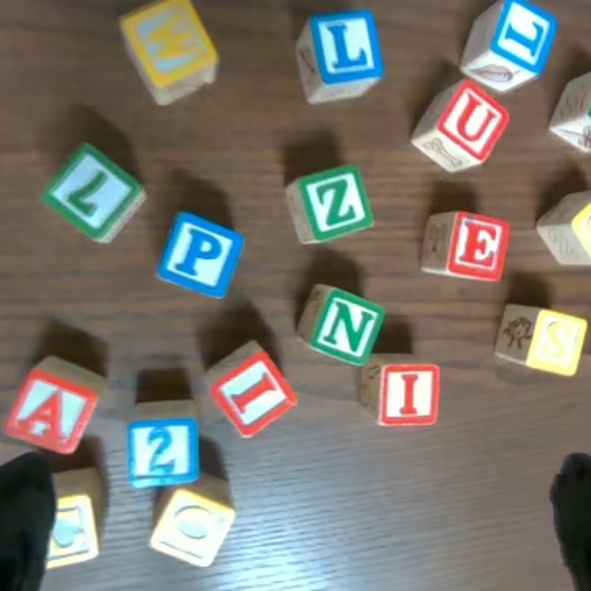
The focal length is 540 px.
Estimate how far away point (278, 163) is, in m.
0.27
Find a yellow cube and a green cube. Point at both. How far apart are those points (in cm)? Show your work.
Yellow cube: pixel (194, 514), depth ≈ 23.9 cm
Green cube: pixel (96, 196), depth ≈ 22.0 cm
Difference in the image plane ≈ 14.4 cm
Depth difference = 23.9 − 22.0 = 1.9 cm
Total distance = √(difference in the image plane² + depth difference²) = √(14.4² + 1.9²) = 14.5 cm
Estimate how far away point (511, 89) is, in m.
0.29
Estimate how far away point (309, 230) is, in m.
0.24
